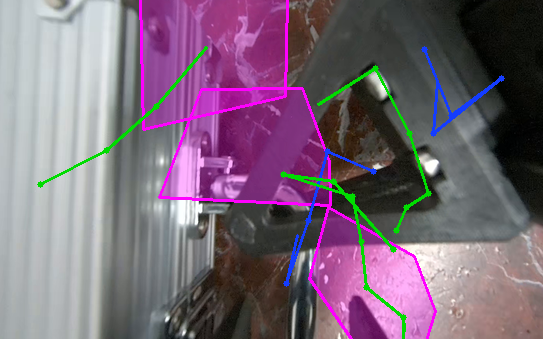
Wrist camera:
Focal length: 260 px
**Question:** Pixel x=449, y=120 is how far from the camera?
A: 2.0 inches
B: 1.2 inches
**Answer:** A: 2.0 inches

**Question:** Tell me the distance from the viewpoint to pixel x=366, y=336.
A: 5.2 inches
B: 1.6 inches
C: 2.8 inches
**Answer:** C: 2.8 inches

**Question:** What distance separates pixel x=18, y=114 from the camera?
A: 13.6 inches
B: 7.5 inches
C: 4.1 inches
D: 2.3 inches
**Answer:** D: 2.3 inches

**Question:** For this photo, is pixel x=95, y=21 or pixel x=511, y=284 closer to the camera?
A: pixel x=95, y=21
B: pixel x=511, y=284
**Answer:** A: pixel x=95, y=21

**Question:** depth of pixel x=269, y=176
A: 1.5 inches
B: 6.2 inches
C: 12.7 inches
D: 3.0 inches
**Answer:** D: 3.0 inches

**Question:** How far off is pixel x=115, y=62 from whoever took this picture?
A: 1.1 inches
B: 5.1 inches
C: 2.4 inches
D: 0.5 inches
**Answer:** C: 2.4 inches

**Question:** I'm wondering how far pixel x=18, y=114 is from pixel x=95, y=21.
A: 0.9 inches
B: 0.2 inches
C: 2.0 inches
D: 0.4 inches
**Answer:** A: 0.9 inches

